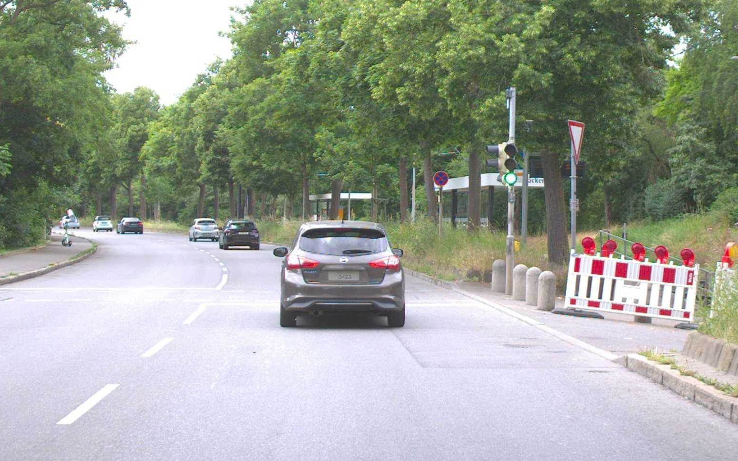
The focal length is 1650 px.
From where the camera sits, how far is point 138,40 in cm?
6614

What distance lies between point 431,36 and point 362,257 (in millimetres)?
19851

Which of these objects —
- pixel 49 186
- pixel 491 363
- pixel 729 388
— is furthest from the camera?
pixel 49 186

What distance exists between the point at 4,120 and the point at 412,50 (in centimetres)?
2288

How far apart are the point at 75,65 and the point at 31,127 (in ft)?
10.0

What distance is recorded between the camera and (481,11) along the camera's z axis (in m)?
34.6

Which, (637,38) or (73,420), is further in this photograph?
(637,38)

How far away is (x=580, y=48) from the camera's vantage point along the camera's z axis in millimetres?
34443

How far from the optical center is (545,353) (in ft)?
62.0

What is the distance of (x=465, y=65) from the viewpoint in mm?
34267

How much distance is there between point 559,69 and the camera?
34.5 m

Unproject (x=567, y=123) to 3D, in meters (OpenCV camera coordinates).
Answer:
(4.22, -2.27, 34.87)

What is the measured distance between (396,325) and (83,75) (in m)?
42.3

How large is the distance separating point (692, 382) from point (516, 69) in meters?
20.9

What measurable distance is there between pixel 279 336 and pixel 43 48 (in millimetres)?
47339

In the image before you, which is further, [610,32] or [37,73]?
[37,73]

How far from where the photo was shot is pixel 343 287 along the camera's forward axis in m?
22.1

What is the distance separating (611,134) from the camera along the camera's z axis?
114 feet

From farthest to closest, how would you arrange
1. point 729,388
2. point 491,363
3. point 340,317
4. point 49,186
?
point 49,186
point 340,317
point 491,363
point 729,388

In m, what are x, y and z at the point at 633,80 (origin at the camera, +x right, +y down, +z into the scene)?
(5.96, -3.35, 37.03)

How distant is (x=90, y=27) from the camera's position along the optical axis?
61737mm

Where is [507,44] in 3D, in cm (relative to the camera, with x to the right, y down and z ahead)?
(291, -387, 3447)

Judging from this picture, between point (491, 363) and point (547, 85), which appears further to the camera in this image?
point (547, 85)
